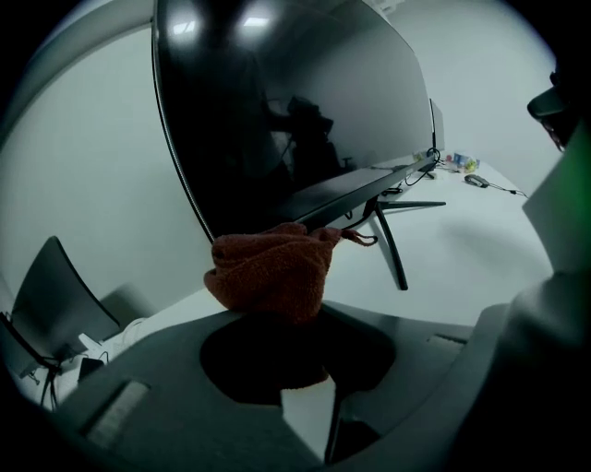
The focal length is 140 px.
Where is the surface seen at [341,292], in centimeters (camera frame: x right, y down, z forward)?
(6.5, 8.4, 18.2)

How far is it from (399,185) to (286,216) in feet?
1.851

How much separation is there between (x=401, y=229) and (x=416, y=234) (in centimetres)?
3.2

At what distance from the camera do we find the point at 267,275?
0.269 ft

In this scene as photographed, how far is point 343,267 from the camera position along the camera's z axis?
21.7 cm

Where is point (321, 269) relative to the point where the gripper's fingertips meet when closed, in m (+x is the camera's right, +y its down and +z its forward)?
(0.010, -0.030, -0.022)

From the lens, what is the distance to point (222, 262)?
0.285 feet

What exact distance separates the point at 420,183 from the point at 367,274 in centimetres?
53.3

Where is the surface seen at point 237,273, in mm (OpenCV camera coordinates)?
(-35, 25, 81)

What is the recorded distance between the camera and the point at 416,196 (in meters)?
0.354

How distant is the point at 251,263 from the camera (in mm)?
84

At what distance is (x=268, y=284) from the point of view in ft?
0.265

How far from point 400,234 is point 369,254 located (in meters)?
0.087

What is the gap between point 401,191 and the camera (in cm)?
40.4

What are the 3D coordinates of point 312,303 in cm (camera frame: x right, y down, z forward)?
(1.1, 4.3, 8.0)

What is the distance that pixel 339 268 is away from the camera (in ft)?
0.715

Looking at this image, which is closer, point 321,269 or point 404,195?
point 321,269

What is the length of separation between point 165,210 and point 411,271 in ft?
1.616

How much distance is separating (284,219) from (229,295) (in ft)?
0.221

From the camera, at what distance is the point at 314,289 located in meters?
0.082

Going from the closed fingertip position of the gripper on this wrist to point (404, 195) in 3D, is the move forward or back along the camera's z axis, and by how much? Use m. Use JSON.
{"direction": "forward", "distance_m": 0.267}
